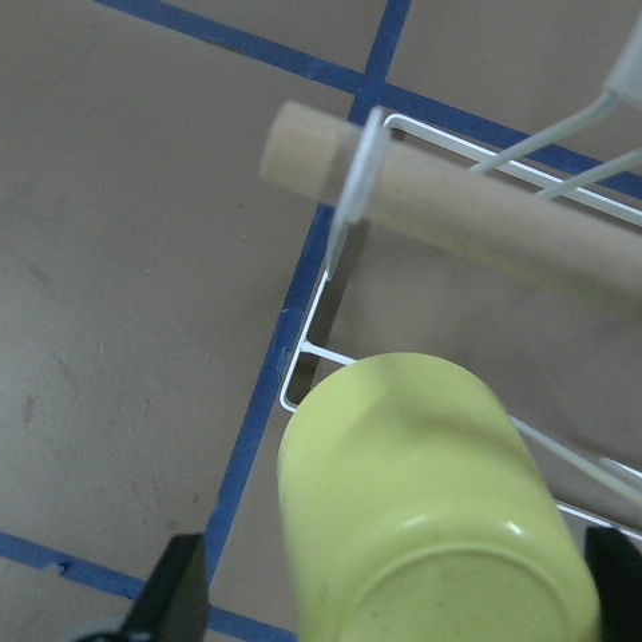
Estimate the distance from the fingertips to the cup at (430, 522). about 0.056 m
